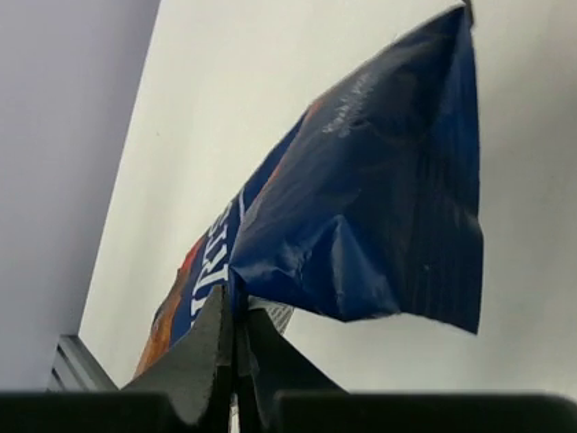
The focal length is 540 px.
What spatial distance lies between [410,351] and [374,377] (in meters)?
0.026

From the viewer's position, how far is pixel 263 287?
109 mm

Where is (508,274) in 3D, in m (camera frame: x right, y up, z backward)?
(0.094, -0.025, -0.239)

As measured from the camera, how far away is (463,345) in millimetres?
248

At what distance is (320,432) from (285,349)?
0.067 m

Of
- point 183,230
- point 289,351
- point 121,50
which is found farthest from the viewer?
point 121,50

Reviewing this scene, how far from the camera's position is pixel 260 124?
39.2cm

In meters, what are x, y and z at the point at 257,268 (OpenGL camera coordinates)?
(-0.006, -0.011, -0.110)

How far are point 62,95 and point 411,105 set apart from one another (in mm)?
505

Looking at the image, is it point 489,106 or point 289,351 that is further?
point 489,106

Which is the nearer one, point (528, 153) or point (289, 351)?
point (289, 351)

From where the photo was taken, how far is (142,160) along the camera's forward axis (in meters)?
0.531

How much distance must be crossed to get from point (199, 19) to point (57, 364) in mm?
424

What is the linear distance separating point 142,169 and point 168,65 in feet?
0.345

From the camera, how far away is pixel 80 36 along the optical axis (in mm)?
551

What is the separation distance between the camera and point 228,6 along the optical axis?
45.4cm

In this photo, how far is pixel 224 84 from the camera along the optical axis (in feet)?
1.433

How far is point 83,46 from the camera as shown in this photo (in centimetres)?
55.5

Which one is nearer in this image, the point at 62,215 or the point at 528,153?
the point at 528,153

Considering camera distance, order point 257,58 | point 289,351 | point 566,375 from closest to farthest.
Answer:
point 289,351 → point 566,375 → point 257,58

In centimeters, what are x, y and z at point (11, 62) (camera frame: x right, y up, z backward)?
(-27.5, 15.3, -51.4)

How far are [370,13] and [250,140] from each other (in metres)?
0.122

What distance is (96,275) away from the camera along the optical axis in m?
0.570
